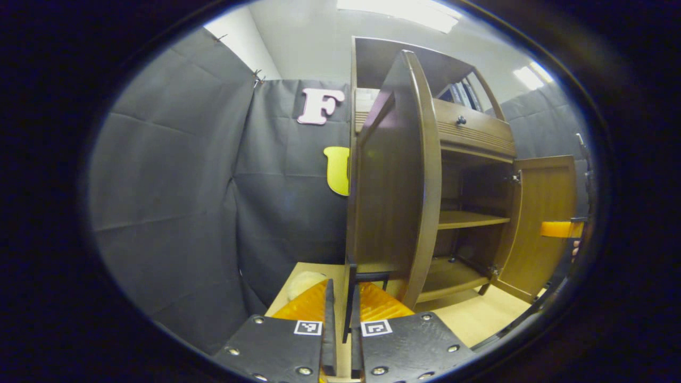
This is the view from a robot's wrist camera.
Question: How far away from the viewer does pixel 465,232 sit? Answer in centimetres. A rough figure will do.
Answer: The depth is 67 centimetres.

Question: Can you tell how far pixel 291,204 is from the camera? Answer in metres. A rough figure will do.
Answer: 0.92 metres, roughly.

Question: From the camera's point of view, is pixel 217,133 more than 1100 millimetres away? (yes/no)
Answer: No

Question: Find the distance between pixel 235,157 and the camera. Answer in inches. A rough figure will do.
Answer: That's 31 inches.

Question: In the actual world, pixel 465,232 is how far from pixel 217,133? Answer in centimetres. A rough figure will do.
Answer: They're about 136 centimetres apart.

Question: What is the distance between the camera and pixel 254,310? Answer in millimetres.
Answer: Roughly 697 millimetres from the viewpoint.

